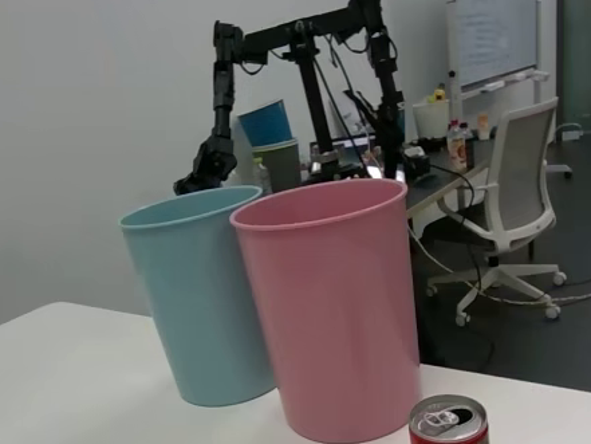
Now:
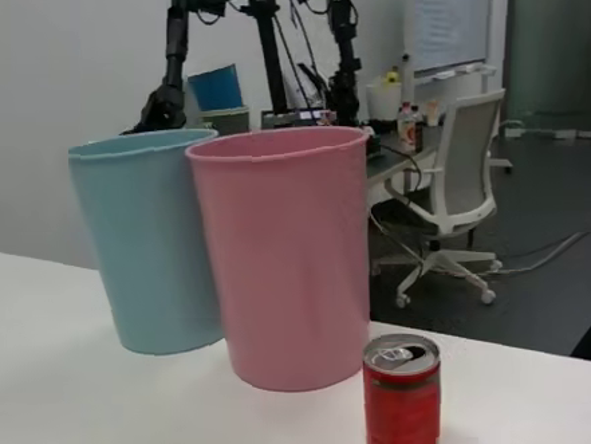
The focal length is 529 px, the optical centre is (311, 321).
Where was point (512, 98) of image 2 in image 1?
[568, 101]
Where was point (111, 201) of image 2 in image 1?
[164, 266]
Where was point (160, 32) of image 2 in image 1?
[209, 76]
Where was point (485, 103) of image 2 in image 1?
[538, 114]
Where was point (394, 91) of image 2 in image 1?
[442, 108]
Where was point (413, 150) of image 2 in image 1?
[464, 168]
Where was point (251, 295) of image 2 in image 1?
[298, 353]
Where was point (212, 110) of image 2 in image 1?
[262, 146]
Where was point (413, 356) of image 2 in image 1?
[459, 420]
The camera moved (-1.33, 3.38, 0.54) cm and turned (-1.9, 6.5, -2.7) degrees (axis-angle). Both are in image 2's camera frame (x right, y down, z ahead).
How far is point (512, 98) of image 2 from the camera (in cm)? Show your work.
In image 1: (568, 101)
Lens distortion: small
With the camera's turn undone = (568, 101) rotated by (1.9, -6.5, 2.7) degrees = (510, 102)
Parallax in y = 102 − 98 = 4 px, too small to triangulate
Depth ≈ 643.4 cm
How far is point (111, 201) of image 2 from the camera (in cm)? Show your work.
In image 1: (164, 266)
Lens distortion: small
With the camera's turn undone = (164, 266) rotated by (1.9, -6.5, 2.7) degrees = (100, 237)
Parallax in y = 237 − 201 = 36 px
Pixels from centre = 237 − 321 = -84 px
Depth = (focal length × move down − pixels from centre × move ahead) / parallax = (529 × 3.38 − (-84) × 0.54) / 36 = (1788.02 − (-45.36)) / 36 = 1833.38 / 36 = 50.9 cm
